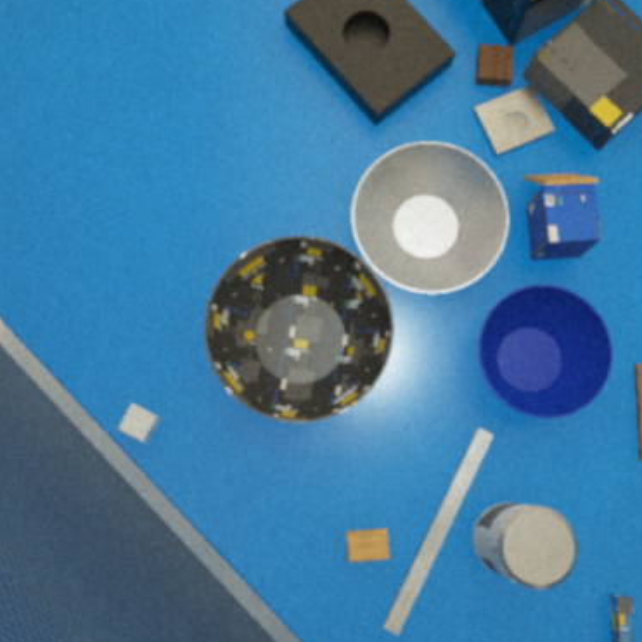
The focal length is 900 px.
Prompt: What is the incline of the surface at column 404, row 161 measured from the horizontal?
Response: approx. 42°

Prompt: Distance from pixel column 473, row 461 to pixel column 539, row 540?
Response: approx. 13 cm

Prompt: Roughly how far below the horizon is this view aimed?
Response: approx. 80°

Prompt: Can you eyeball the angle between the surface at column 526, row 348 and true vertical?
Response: approx. 90°

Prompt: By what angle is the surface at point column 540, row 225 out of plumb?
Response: approx. 1°

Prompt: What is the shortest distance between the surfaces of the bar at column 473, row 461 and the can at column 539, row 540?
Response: approx. 2 cm

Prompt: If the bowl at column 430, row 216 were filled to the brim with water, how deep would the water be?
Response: approx. 3 cm

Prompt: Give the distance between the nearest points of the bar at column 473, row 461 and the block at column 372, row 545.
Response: approx. 2 cm

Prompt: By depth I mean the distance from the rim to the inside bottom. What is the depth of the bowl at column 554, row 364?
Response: approx. 6 cm

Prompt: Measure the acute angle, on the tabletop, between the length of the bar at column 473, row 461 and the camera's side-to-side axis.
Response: approx. 63°

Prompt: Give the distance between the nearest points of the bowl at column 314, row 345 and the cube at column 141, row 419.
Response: approx. 8 cm

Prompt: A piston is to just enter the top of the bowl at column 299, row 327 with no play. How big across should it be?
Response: approx. 17 cm

